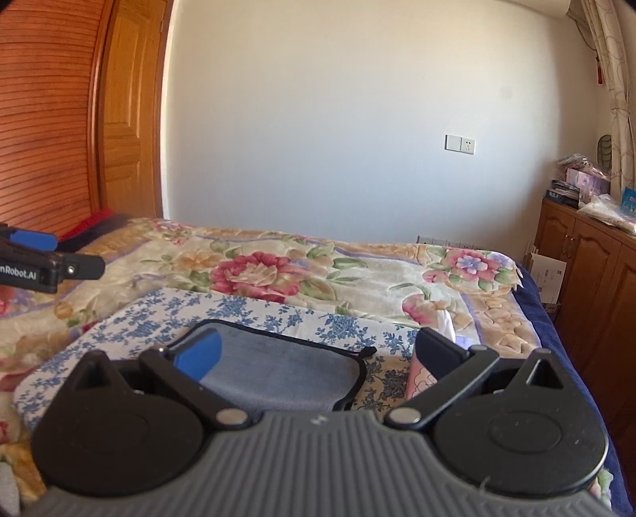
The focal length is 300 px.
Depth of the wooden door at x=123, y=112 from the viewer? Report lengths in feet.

4.4 feet

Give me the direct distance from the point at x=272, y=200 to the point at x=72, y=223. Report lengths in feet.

3.9 feet

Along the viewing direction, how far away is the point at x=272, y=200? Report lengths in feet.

5.8 feet

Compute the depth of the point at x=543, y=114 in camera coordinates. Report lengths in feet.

3.9 feet

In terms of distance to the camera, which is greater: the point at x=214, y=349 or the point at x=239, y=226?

the point at x=239, y=226

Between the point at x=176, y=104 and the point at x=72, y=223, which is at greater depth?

the point at x=176, y=104

